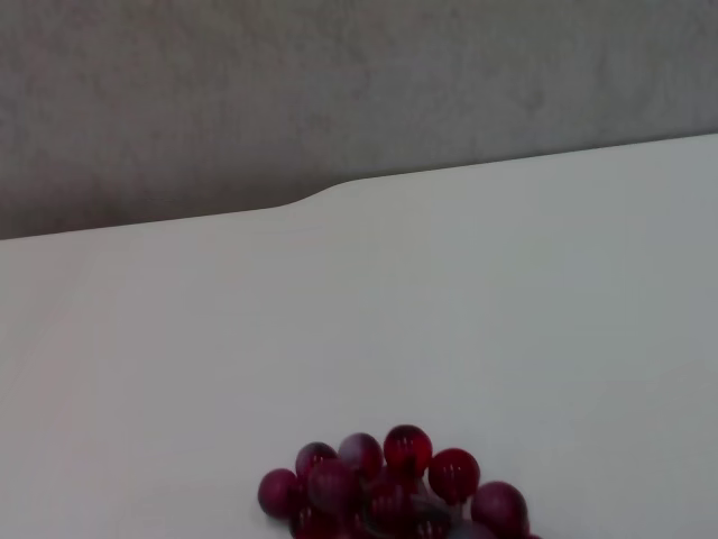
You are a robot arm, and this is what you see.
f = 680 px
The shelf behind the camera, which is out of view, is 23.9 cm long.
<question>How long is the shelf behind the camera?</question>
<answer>23.9 cm</answer>
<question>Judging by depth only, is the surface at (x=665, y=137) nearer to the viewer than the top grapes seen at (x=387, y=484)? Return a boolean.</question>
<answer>false</answer>
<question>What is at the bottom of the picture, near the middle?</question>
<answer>It is a bunch of dark red grapes, partly cut off by the edge of the picture.</answer>
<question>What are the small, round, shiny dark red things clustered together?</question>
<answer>They look like a bunch of red grapes.</answer>
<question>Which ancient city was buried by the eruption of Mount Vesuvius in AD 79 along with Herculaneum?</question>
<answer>Pompeii was buried by that eruption along with Herculaneum.</answer>
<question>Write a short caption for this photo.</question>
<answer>Red grapes on a white surface</answer>
